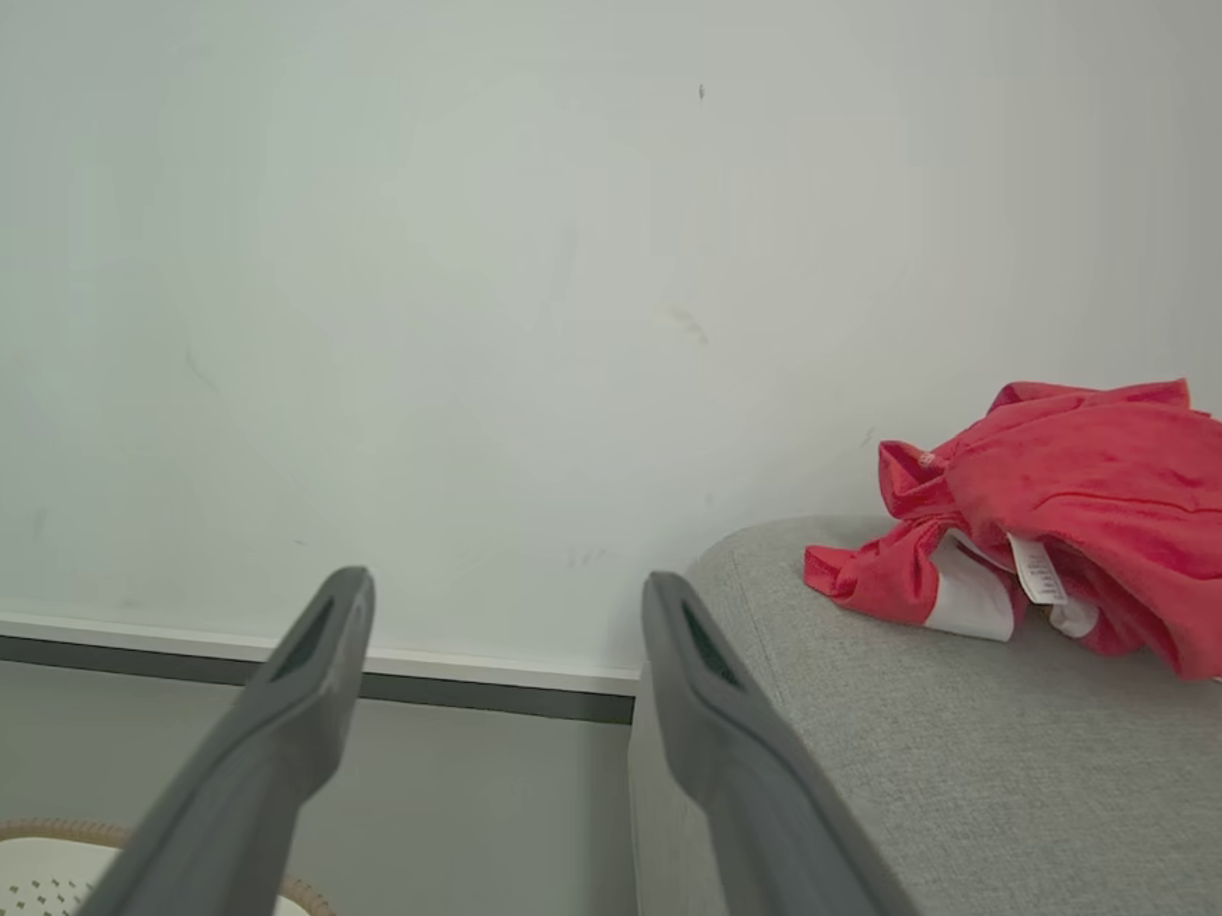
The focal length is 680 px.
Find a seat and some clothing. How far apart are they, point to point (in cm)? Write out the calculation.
Seat: at (1022, 814), depth ~ 24.7 cm
Clothing: at (1121, 526), depth ~ 25.3 cm
Gap in the image plane ~ 11.7 cm
Depth gap = 25.3 - 24.7 = 0.6 cm
Total distance = sqrt(gap in the image plane**2 + depth gap**2) = sqrt(11.7**2 + 0.6**2) = 11.7 cm
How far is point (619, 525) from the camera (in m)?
0.644
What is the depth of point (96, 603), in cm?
75.7
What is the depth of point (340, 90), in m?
0.490
